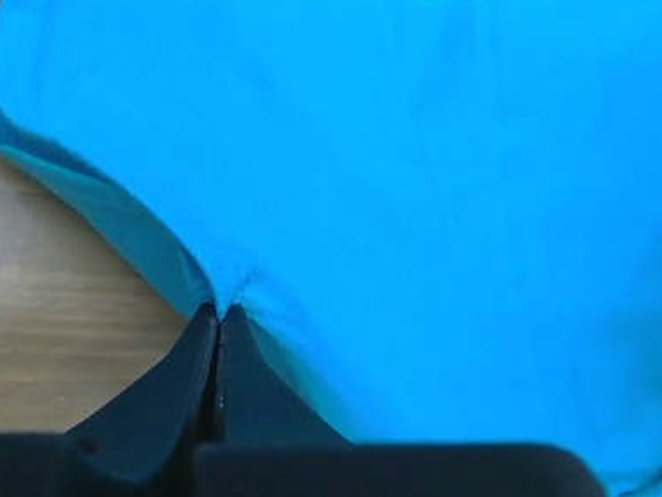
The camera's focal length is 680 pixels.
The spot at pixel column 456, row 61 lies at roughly 328 mm from the camera.
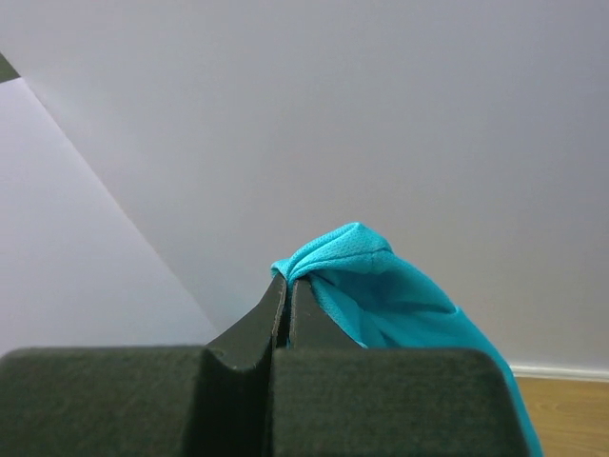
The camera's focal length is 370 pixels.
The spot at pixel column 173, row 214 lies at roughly 936 mm from the camera.
